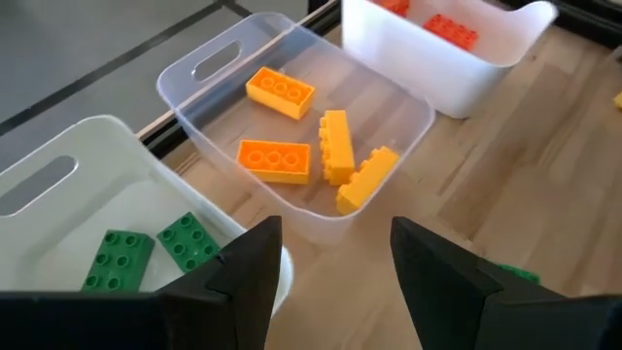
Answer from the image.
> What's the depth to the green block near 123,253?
Roughly 244mm
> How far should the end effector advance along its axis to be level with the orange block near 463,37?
Roughly 325mm
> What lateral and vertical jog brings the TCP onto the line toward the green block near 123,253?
Left: 159mm and down: 83mm
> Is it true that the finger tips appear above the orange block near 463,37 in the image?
No
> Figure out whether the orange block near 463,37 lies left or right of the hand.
Right
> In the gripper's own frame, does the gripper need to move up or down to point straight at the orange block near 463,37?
Up
